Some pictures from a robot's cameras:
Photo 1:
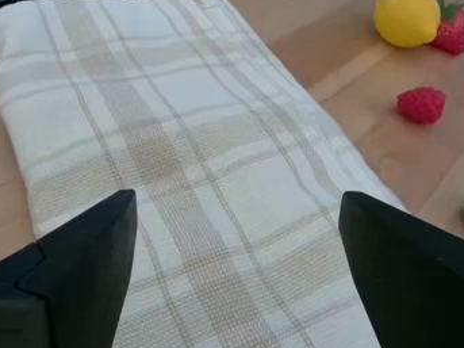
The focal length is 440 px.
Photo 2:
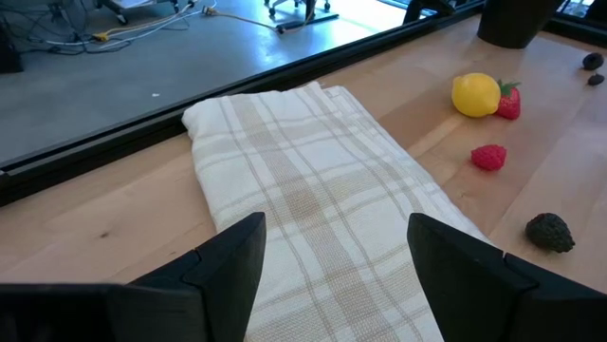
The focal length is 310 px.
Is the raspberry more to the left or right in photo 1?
right
